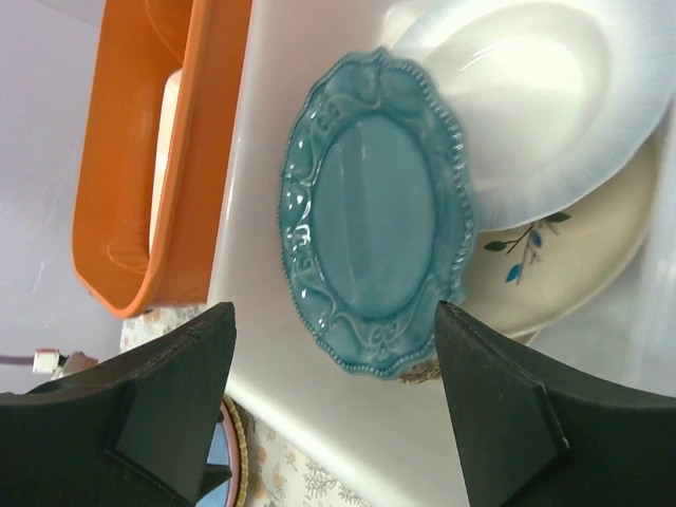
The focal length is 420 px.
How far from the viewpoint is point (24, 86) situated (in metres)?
0.698

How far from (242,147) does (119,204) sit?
0.300m

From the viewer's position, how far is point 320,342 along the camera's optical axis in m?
0.308

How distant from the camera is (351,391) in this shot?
1.007 feet

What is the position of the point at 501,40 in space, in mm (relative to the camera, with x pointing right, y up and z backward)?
(108, 145, -273)

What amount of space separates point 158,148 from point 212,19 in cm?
26.0

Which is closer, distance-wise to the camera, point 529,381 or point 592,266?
point 529,381

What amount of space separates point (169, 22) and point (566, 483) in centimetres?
61.4

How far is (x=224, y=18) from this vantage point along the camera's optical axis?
1.081 feet

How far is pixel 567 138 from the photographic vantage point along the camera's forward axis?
23.5 centimetres

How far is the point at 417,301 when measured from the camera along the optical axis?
0.236m

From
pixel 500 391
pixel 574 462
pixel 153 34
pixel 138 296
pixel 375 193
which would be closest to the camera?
pixel 574 462

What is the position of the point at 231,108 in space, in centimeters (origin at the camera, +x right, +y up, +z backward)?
(-9.1, 12.8, -35.3)

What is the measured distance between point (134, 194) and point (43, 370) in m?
0.268

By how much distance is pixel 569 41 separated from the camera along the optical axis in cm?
24.2

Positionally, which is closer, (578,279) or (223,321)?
(223,321)

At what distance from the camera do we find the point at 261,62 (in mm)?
332
